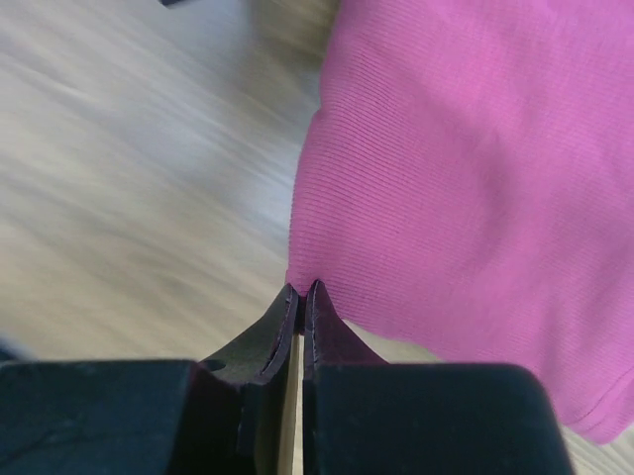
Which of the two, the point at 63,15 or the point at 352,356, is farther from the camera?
the point at 63,15

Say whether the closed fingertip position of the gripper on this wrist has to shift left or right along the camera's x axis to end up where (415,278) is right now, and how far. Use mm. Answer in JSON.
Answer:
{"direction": "right", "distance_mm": 49}

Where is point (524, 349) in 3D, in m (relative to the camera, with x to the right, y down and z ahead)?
(0.101, 0.054, 0.191)

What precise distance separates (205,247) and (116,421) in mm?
186

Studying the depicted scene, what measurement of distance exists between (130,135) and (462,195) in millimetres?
166

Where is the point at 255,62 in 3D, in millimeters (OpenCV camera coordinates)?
(-29, -81, 179)

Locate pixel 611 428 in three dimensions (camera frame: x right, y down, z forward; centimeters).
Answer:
(14.7, 9.5, 19.5)

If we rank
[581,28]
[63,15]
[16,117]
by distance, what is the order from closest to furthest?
[581,28]
[63,15]
[16,117]

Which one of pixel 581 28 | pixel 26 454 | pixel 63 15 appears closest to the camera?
pixel 26 454

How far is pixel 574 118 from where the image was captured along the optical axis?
0.162 m

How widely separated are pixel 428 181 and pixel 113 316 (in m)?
0.198

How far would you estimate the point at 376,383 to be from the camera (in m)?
0.033

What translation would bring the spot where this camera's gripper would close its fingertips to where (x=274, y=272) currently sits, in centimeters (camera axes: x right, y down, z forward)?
(-1.8, -0.2, 6.0)

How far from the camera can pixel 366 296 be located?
6.83 inches

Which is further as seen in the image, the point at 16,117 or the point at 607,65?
the point at 16,117

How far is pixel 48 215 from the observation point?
22.2cm

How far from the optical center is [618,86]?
0.156 m

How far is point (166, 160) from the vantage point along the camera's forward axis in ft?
0.657

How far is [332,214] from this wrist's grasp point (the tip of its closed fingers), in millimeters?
32

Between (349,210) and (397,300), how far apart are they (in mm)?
50

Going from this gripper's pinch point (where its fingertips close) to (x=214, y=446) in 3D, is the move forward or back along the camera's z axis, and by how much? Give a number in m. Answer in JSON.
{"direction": "back", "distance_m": 0.109}

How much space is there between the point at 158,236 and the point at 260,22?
12.0 cm

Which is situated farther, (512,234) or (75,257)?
(75,257)

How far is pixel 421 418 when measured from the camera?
1.21 inches

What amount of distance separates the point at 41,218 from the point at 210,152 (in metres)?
0.114

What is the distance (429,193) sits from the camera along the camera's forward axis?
0.553 feet

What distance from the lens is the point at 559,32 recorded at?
15.2 centimetres
